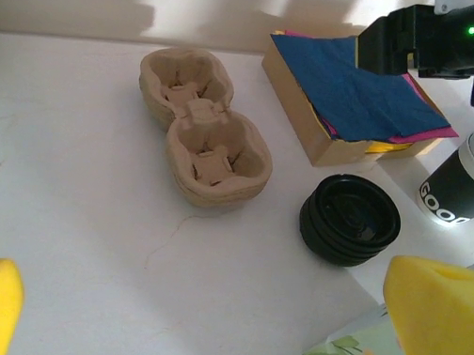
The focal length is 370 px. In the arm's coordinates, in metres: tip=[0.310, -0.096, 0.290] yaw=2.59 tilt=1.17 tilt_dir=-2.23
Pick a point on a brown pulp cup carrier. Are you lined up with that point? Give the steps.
Brown pulp cup carrier: pixel (200, 126)
Where the gripper would land if it went straight down: below the image
Offset right in the image ≈ 0.049 m
Offset up in the image ≈ 0.244 m
Image right, in the arm's axes = (cos(yaw), sin(yaw)) = (cos(2.59), sin(2.59)) = (-0.852, 0.524)
Image up, in the arm's axes = (-sin(yaw), cos(yaw)) = (-0.524, -0.852)
Move = offset right × image right + offset up × image up = 0.049 × (-0.852, 0.524) + 0.244 × (-0.524, -0.852) = (-0.170, -0.182) m
Goal = tip + move = (0.310, -0.096) + (-0.170, -0.182) = (0.140, -0.278) m
Length of the move = √((-0.170)² + (-0.182)²) = 0.249 m
Lined up (within 0.02 m)? 0.249 ≥ 0.02, so no
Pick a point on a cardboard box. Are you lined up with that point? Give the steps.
Cardboard box: pixel (309, 112)
Where the gripper would land if it went straight down: below the image
Offset right in the image ≈ 0.196 m
Offset up in the image ≈ 0.304 m
Image right, in the arm's axes = (cos(yaw), sin(yaw)) = (cos(2.59), sin(2.59)) = (-0.852, 0.524)
Image up, in the arm's axes = (-sin(yaw), cos(yaw)) = (-0.524, -0.852)
Move = offset right × image right + offset up × image up = 0.196 × (-0.852, 0.524) + 0.304 × (-0.524, -0.852) = (-0.326, -0.156) m
Goal = tip + move = (0.310, -0.096) + (-0.326, -0.156) = (-0.016, -0.252) m
Length of the move = √((-0.326)² + (-0.156)²) = 0.361 m
Lined up (within 0.02 m)? 0.361 ≥ 0.02, so no
